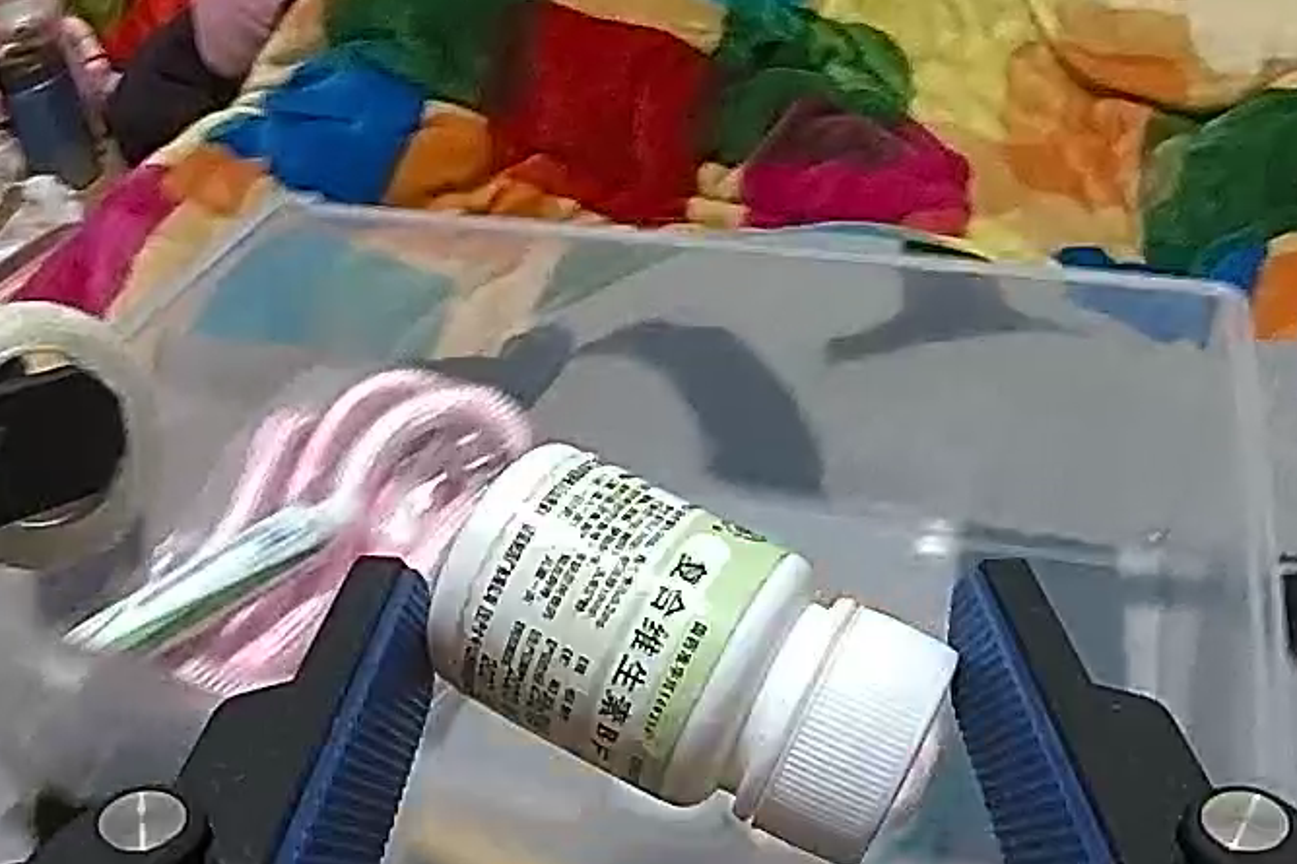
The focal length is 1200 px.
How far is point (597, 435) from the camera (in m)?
0.319
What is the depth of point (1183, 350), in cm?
25.5
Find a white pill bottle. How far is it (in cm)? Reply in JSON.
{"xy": [602, 614], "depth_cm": 10.8}
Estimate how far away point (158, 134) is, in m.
1.017
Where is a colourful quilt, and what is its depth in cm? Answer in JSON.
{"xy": [731, 26], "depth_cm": 74.4}
